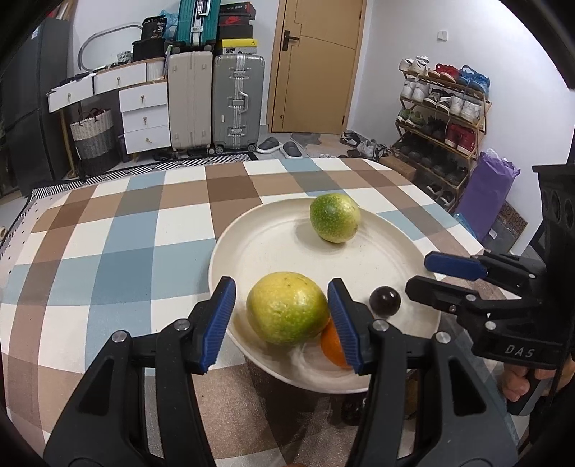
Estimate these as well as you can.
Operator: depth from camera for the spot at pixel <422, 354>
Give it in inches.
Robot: Depth: 2.4 in.
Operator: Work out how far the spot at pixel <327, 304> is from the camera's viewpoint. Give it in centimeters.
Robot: Its depth is about 12.6 cm.
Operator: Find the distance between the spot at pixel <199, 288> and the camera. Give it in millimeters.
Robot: I'd estimate 170 mm.
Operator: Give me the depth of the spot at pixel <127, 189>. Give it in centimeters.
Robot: 27.0 cm.
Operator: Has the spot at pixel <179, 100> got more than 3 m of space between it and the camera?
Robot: no
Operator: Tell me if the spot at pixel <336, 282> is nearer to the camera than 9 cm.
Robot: no
